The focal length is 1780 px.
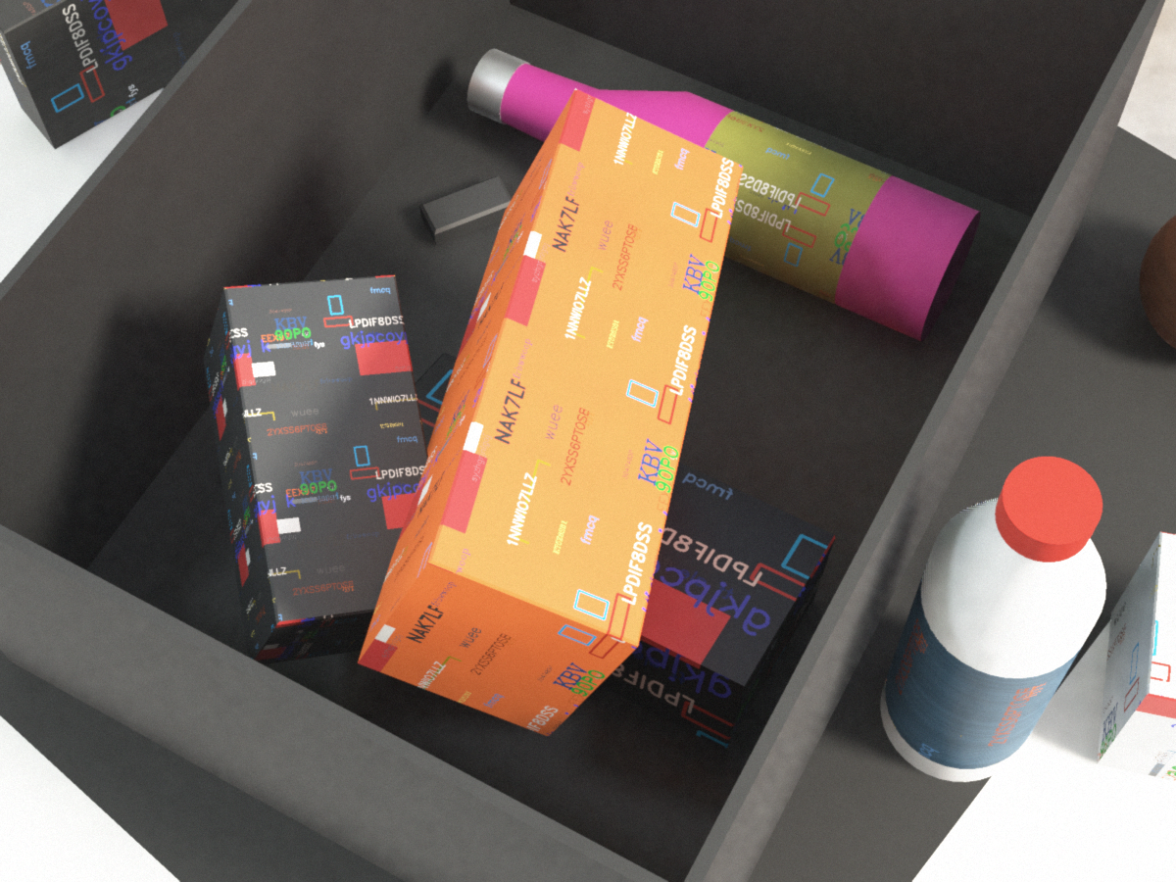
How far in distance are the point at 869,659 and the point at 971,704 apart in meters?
0.096

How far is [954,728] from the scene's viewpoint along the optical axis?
641 mm

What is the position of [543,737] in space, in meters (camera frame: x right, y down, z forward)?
(-0.017, 0.116, 0.694)

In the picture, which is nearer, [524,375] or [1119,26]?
[524,375]

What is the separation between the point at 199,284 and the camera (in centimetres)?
71.6

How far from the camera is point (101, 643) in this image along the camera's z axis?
60.1cm

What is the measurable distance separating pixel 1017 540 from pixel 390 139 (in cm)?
39.4

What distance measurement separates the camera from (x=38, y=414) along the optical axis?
0.649 meters

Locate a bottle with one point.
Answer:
[996, 622]

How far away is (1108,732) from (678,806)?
6.53 inches

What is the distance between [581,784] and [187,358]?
237 mm

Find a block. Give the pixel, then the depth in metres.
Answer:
[465,210], 0.804 metres

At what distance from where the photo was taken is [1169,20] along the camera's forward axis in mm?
1979

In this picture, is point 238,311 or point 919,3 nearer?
point 238,311

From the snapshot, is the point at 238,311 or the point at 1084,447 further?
the point at 1084,447

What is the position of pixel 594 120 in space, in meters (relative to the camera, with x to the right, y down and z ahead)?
(0.002, -0.115, 0.635)

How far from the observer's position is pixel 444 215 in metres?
0.803

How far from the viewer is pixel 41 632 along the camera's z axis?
2.090ft

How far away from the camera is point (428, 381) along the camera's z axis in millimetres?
724
